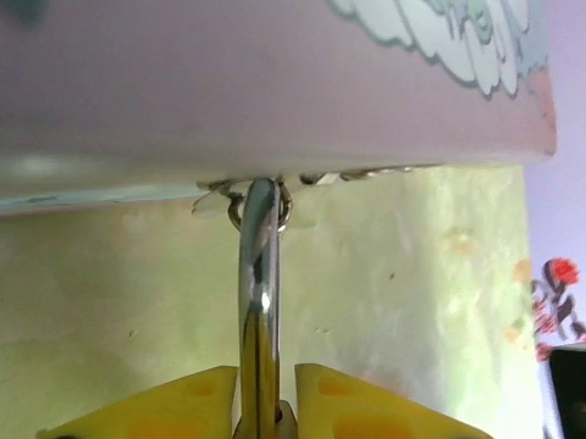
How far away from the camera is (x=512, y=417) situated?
1.303ft

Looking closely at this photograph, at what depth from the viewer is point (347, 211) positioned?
196 millimetres

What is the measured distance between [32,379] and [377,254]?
0.510ft

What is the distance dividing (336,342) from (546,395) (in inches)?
18.87

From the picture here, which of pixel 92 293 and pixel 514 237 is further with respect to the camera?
pixel 514 237

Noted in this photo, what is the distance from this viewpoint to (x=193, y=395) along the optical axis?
0.251ft

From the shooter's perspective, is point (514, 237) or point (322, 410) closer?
point (322, 410)

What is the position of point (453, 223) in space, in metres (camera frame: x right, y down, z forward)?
(0.100, 0.003, 0.309)

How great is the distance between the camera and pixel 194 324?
0.124 metres

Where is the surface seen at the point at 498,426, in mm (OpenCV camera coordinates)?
(149, 150, 361)

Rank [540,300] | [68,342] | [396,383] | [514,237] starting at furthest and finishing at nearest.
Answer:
[540,300] > [514,237] > [396,383] > [68,342]

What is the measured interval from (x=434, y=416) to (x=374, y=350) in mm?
139

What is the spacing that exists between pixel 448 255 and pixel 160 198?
22.2 centimetres

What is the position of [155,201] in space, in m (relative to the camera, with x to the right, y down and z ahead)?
(-0.034, -0.004, 0.116)

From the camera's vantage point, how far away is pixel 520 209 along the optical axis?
0.492 metres

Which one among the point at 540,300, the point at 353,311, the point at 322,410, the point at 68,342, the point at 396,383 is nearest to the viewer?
the point at 322,410

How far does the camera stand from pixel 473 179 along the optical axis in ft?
1.160

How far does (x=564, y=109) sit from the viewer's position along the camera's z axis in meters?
0.556

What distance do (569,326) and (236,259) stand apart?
53.3cm

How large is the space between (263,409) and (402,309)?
172 mm

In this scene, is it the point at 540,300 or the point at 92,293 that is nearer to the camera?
the point at 92,293

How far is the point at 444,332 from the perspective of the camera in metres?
0.281

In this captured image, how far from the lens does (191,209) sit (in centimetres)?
12.6
